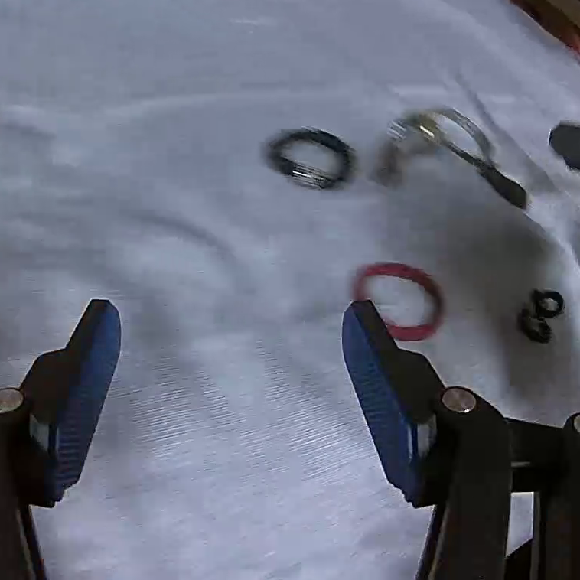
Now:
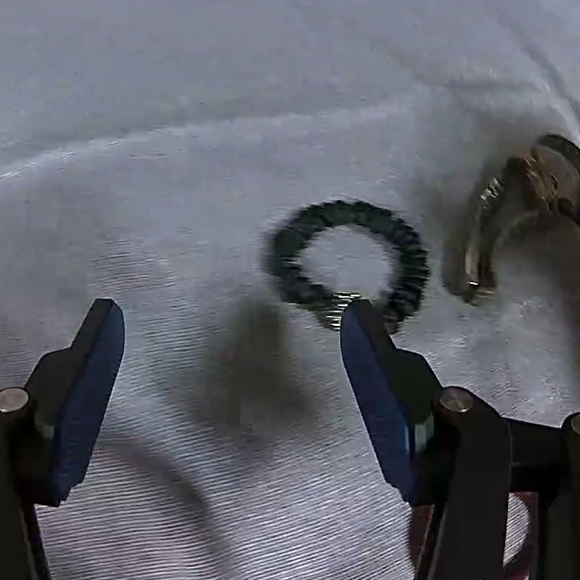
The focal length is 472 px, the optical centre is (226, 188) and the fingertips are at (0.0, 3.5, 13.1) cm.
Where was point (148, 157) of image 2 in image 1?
[171, 123]
